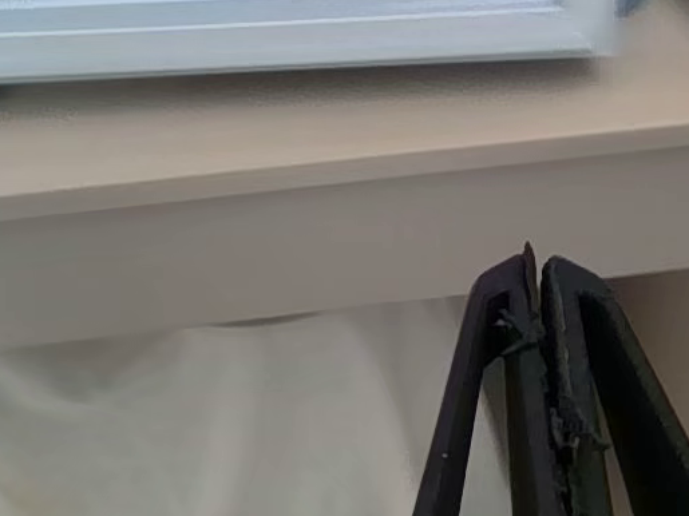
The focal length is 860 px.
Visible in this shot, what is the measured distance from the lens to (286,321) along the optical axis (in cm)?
61.1

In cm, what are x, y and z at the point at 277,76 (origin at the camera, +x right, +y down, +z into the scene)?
(-3.5, -9.8, 49.6)

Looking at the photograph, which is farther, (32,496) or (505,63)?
(32,496)

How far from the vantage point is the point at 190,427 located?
2.162ft

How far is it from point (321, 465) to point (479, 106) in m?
0.339

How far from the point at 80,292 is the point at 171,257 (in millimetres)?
53

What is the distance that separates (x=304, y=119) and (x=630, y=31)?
0.200 metres

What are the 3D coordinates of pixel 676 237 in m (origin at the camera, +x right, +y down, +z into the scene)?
(0.181, -0.012, 0.459)

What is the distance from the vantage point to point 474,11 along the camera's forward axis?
1.434 ft

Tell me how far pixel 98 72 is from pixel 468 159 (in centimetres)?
19.6

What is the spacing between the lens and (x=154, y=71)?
0.470 m

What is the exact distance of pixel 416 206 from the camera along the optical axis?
1.439ft

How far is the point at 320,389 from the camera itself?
639 millimetres

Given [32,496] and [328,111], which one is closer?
[328,111]

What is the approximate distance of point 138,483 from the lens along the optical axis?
2.282 ft

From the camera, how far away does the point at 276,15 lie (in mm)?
451

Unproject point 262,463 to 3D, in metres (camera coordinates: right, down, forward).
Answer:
(-0.061, 0.155, 0.660)

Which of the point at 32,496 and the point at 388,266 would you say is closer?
the point at 388,266

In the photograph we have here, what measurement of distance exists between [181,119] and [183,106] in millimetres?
15

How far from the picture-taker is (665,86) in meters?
0.450

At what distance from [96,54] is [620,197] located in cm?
27.4
